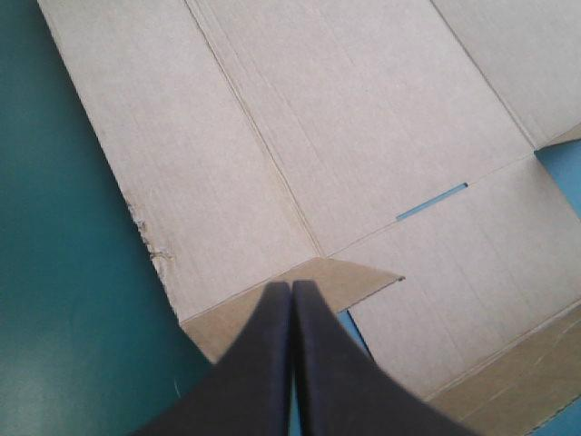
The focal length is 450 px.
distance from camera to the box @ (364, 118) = 320 mm
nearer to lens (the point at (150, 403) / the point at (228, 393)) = the point at (228, 393)
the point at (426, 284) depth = 287 mm
